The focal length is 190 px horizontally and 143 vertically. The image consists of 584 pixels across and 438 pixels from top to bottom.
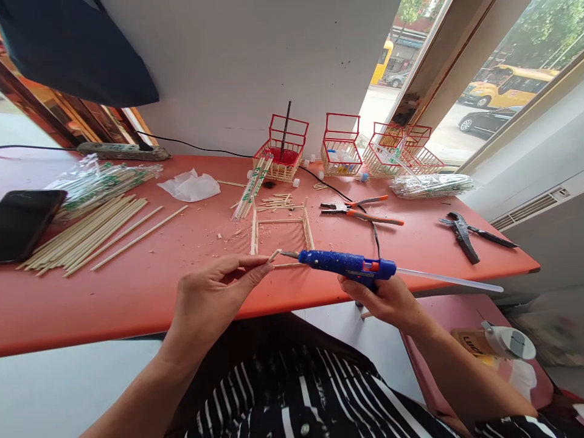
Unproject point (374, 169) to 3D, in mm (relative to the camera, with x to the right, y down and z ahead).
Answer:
(248, -197, 553)

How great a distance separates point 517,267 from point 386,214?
31.4cm

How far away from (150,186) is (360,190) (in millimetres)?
513

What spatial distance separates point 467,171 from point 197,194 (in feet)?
4.298

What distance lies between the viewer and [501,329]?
40.1 centimetres

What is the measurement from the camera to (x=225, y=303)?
0.661ft

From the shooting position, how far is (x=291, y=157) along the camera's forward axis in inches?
20.73

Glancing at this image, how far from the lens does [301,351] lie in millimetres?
347

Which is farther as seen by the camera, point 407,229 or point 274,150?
point 274,150

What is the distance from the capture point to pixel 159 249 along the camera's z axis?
36.8 cm

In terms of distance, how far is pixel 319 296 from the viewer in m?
0.302

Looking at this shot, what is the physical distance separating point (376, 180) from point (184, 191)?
1.670 ft

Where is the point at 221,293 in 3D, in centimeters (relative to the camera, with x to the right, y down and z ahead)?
(-7.0, 10.1, 20.8)

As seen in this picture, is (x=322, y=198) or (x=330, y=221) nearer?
(x=330, y=221)

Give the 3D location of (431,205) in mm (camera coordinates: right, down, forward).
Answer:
(399, -50, 503)

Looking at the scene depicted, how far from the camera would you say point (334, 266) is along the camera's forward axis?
0.657 feet

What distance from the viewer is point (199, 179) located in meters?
0.484

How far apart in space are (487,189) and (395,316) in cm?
67.1

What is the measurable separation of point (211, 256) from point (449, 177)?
0.650m

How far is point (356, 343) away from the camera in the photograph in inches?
32.93
